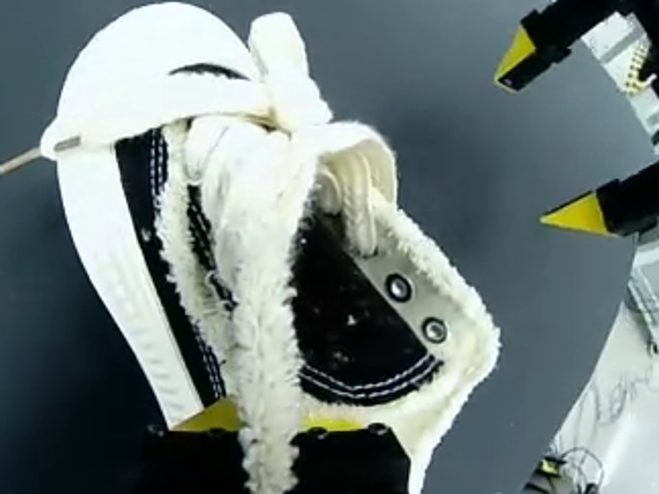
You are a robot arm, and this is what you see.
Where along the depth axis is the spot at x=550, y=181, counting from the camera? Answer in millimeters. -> 375 millimeters.
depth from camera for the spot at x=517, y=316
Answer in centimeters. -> 31.7 centimeters.
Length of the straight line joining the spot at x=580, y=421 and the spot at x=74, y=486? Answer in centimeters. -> 166.5 centimeters.
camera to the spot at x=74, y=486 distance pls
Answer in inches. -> 7.2 inches.
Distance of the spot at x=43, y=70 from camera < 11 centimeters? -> No.
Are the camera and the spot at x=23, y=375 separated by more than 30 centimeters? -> No.
